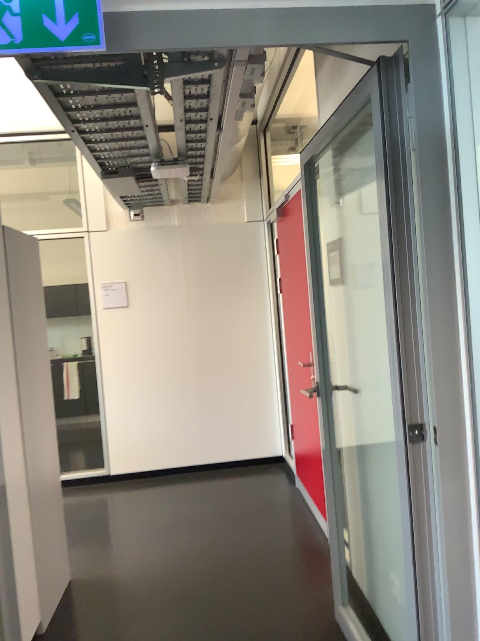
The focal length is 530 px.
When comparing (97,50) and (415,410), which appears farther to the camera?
(415,410)

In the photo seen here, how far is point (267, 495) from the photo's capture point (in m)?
3.98

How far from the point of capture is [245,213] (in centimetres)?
463

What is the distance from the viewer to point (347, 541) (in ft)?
8.03

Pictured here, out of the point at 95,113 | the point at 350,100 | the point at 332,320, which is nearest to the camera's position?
the point at 350,100

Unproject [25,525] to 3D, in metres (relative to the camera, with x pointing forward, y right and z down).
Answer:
(2.27, -0.92, 0.88)

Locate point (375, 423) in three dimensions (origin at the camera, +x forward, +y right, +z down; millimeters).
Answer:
(2068, 518, 404)

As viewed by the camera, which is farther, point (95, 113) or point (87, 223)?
point (87, 223)

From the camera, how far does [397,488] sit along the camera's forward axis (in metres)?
1.66

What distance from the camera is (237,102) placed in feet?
7.40

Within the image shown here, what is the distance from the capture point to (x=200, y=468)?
15.2 feet

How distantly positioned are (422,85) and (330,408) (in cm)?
140

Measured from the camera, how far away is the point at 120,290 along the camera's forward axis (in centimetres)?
455

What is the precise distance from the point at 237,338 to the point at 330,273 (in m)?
2.22

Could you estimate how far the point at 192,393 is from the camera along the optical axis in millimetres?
4625

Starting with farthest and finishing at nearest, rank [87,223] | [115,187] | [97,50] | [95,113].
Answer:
[87,223]
[115,187]
[95,113]
[97,50]

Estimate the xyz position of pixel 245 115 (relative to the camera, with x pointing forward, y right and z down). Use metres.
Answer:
(2.38, 0.02, -0.90)

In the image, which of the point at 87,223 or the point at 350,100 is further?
the point at 87,223

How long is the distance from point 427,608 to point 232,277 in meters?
3.40

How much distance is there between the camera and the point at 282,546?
10.3 ft

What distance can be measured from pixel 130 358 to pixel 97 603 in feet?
7.17

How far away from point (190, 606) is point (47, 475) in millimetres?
961

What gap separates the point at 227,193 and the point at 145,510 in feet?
8.74
